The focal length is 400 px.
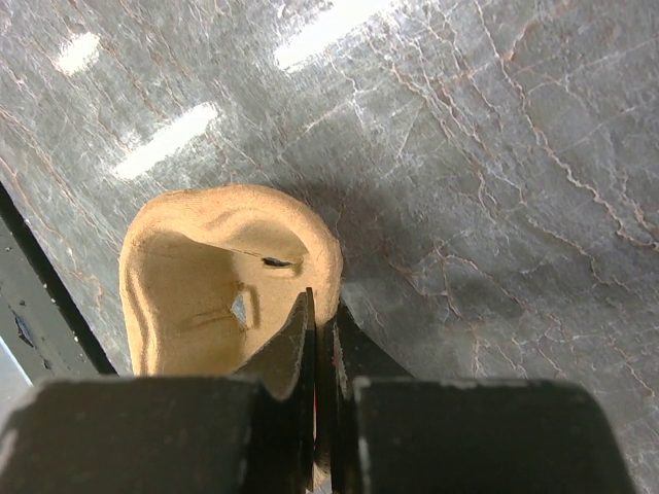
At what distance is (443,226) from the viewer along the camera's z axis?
13.7 cm

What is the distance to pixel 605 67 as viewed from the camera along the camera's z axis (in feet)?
0.333

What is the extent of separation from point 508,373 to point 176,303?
13.2 centimetres

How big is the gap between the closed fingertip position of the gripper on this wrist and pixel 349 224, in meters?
0.031

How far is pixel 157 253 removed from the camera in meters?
0.156

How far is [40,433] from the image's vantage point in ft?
0.103

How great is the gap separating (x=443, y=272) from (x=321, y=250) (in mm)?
53

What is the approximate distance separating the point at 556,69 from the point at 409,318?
3.76 inches

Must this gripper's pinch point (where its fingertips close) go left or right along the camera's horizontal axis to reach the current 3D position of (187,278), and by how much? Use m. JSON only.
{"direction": "left", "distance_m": 0.056}

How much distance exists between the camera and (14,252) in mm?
286

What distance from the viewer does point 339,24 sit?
0.416 feet

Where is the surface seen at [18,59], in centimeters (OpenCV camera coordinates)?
(-15.8, -9.6, 20.4)

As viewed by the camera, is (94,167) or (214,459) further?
(94,167)

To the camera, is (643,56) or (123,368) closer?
(643,56)

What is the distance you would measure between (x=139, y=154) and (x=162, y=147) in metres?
0.017

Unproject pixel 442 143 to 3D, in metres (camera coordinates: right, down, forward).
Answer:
(0.036, -0.033, 0.127)

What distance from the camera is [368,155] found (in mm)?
139

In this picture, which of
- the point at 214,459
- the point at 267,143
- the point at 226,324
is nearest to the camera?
the point at 214,459

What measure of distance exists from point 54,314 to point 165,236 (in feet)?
0.692

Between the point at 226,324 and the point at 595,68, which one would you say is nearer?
the point at 595,68

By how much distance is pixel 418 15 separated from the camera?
0.116 metres

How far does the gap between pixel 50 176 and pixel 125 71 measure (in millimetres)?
97

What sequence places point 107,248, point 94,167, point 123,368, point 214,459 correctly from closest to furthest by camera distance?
point 214,459, point 94,167, point 107,248, point 123,368

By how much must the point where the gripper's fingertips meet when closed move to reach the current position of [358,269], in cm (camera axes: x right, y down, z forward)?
(1.4, -1.2, 1.0)

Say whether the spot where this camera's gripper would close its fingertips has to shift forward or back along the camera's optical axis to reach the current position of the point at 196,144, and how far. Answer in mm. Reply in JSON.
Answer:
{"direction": "forward", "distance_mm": 23}

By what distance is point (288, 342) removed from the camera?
9.8 centimetres

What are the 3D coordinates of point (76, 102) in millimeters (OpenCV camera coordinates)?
(-124, -72, 196)
